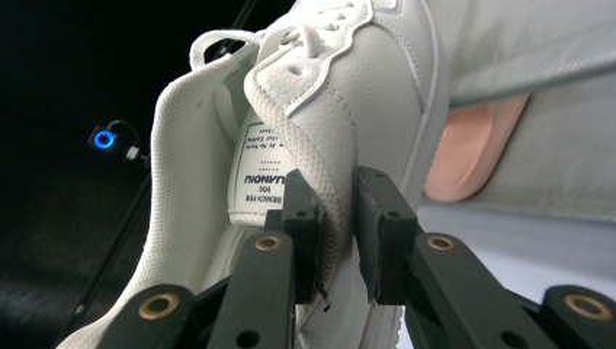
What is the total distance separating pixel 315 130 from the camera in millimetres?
95

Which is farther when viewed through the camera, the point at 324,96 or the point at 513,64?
the point at 513,64

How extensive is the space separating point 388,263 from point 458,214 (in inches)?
14.18

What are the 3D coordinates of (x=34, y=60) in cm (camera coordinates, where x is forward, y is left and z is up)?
(107.0, 93.2, 38.8)

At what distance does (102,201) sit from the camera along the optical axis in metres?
1.15

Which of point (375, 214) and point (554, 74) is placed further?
point (554, 74)

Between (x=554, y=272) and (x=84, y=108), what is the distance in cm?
136.5

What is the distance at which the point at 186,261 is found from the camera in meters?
0.13

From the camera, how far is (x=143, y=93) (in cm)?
118.8

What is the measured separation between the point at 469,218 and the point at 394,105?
0.973ft

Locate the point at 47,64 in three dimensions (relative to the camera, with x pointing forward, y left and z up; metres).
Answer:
(1.083, 0.899, 0.378)

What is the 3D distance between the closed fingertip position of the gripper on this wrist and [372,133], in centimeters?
3.0

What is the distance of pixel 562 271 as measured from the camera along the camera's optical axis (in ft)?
0.90

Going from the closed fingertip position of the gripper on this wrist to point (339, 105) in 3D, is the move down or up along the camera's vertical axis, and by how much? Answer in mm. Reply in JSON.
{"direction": "up", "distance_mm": 29}

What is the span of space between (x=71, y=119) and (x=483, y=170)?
129.7 cm

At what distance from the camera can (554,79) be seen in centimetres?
15.0

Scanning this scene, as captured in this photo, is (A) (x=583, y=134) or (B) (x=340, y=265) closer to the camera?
(B) (x=340, y=265)

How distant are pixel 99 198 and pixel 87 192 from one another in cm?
4.3

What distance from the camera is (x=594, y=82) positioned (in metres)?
0.32

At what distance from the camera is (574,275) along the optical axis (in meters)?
0.27

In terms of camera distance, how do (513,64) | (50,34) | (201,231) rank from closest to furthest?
(201,231) < (513,64) < (50,34)

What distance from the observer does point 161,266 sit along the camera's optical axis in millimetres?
122

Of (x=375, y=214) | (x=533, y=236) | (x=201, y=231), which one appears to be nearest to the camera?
(x=375, y=214)

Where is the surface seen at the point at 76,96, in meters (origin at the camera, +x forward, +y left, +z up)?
(1.117, 0.824, 0.276)

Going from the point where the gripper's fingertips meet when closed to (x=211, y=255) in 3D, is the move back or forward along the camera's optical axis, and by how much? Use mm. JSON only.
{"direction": "forward", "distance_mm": 39}

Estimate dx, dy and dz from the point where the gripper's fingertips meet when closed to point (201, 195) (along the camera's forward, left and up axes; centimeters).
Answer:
(2.8, 5.6, -0.3)

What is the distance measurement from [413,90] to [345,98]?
0.07m
